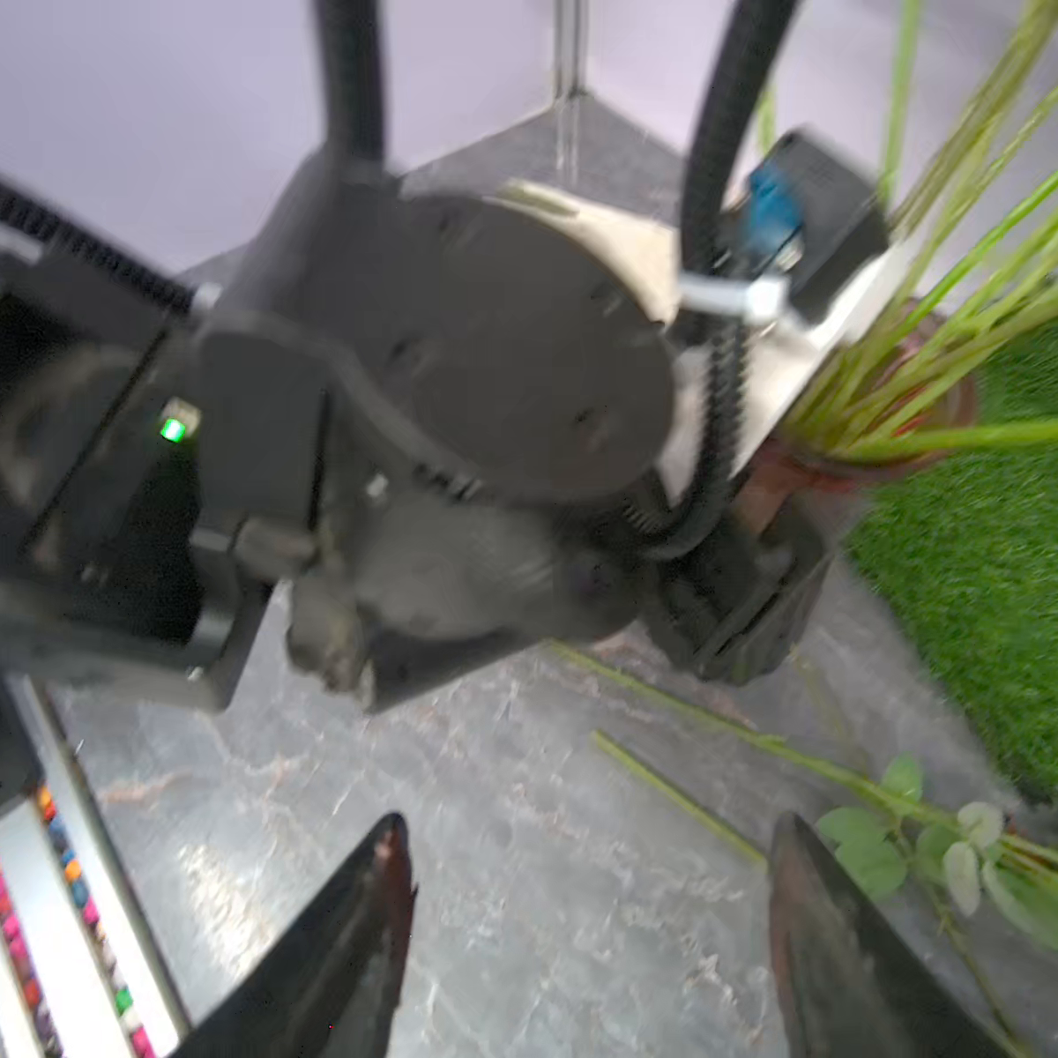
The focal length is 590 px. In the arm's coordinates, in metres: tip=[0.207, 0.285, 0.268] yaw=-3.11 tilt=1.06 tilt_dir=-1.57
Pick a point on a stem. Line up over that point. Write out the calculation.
Stem: at (612, 747)
Spot straight below the gripper: (561, 919)
Error right in the image ≈ 0.029 m
Error up in the image ≈ 0.081 m
Image right, in the arm's axes = (cos(yaw), sin(yaw)) = (cos(-3.11), sin(-3.11)) = (-1.000, -0.032)
Image up, in the arm's axes = (-sin(yaw), cos(yaw)) = (0.032, -1.000)
Move = error right × image right + error up × image up = 0.029 × (-1.000, -0.032) + 0.081 × (0.032, -1.000) = (-0.026, -0.082) m
Target = tip + move = (0.207, 0.285) + (-0.026, -0.082) = (0.181, 0.203) m
Length of the move = √((-0.026)² + (-0.082)²) = 0.086 m
Lined up to begin with (within 0.02 m)? 0.086 ≥ 0.02, so no
